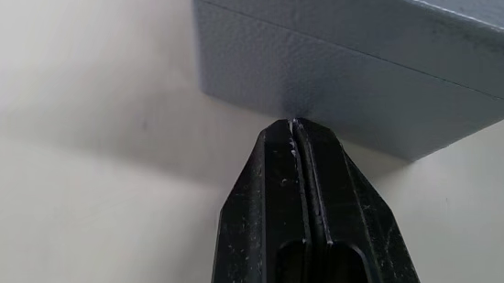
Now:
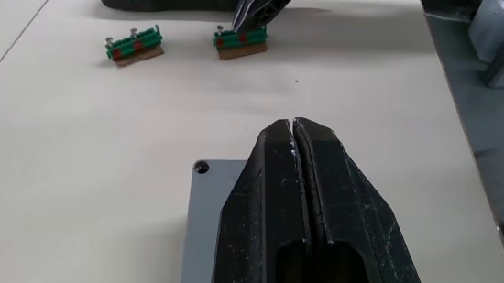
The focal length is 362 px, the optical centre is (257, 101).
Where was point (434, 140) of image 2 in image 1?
out of view
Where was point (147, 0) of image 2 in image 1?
out of view
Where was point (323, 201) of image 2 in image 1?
on the gripper
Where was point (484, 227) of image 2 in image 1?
out of view
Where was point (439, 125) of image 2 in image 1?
out of view
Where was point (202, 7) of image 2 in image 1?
out of view
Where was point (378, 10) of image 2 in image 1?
out of view
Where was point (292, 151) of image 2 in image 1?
on the gripper
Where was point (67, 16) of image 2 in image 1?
out of view
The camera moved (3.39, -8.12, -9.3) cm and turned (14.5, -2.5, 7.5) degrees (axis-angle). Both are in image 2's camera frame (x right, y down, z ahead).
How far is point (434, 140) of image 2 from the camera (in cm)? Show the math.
Match in image 1: out of view, so can't triangulate
Estimated depth ≈ 26.7 cm
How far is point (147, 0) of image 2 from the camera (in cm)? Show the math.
Match in image 1: out of view, so can't triangulate
Estimated depth ≈ 34.2 cm
